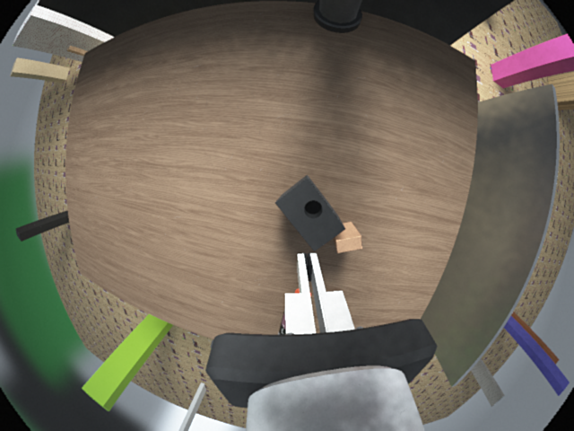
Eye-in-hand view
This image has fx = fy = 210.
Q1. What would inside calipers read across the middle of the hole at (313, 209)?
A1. Roughly 24 mm

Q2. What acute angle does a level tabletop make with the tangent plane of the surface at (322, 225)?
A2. Roughly 0°

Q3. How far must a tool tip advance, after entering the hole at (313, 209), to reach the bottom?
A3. Roughly 24 mm

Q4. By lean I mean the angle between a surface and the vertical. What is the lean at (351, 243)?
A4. Roughly 89°

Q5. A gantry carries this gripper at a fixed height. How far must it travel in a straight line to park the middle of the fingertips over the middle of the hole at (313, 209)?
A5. Roughly 26 mm

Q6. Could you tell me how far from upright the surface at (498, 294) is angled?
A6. Roughly 0°

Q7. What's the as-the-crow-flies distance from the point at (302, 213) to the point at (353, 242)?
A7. Roughly 84 mm

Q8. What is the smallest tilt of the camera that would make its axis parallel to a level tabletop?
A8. Roughly 75°

